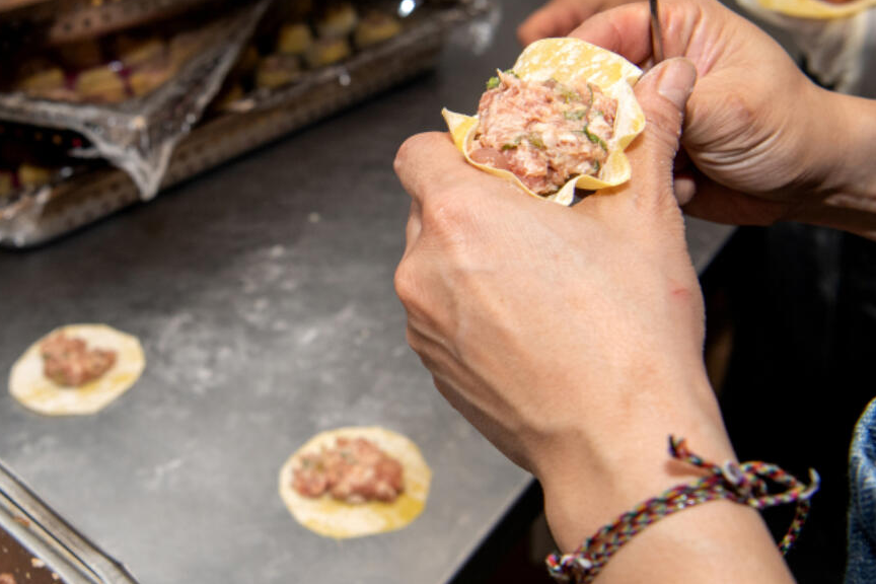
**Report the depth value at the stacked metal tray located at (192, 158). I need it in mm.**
767 millimetres or so.

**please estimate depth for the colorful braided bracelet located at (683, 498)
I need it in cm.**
Approximately 36.7 centimetres.

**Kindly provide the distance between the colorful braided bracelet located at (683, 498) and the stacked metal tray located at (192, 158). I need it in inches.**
I get 18.6 inches.

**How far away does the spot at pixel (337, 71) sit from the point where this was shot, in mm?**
Estimated at 799 millimetres.

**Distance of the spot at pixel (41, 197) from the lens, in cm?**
Depth: 69.7 centimetres.

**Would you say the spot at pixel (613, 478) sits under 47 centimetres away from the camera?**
yes

